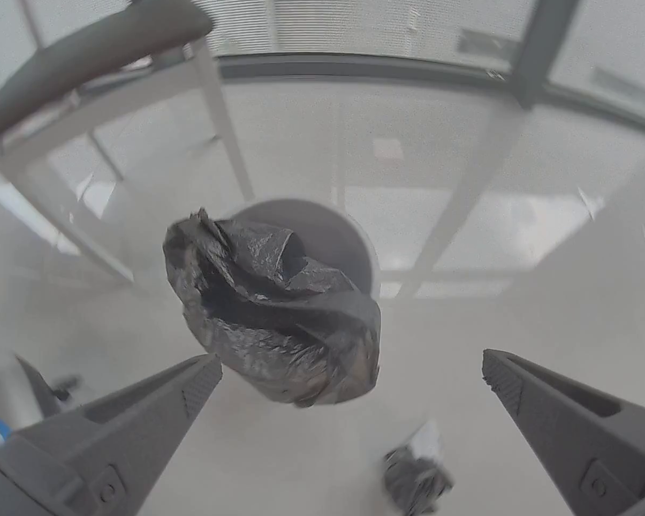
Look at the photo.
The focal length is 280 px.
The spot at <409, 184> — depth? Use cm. 69.1 centimetres
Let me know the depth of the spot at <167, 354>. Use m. 0.503 metres
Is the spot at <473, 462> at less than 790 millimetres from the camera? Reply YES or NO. YES
